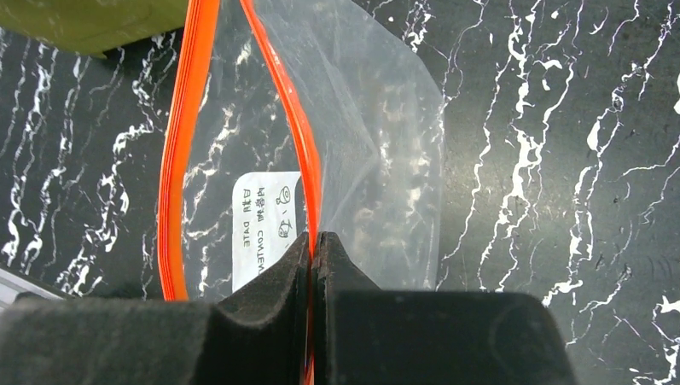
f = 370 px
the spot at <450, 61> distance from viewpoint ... 37.2 cm
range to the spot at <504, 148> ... 35.6 cm
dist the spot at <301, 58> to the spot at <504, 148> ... 22.4 cm
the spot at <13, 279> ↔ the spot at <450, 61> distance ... 61.5 cm
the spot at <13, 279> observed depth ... 48.6 cm
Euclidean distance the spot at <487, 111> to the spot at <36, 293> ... 59.4 cm
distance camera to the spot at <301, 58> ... 39.0 cm
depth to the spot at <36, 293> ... 47.5 cm
